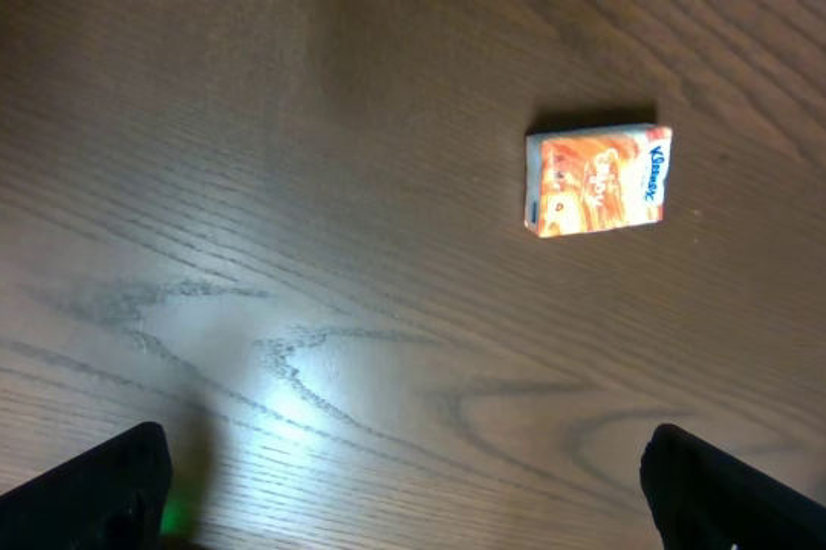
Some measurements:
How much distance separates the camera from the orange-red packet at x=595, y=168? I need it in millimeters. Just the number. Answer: 257
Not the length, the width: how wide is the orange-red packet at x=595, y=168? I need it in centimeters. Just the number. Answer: 5.3
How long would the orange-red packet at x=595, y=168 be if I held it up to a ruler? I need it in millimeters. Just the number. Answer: 75
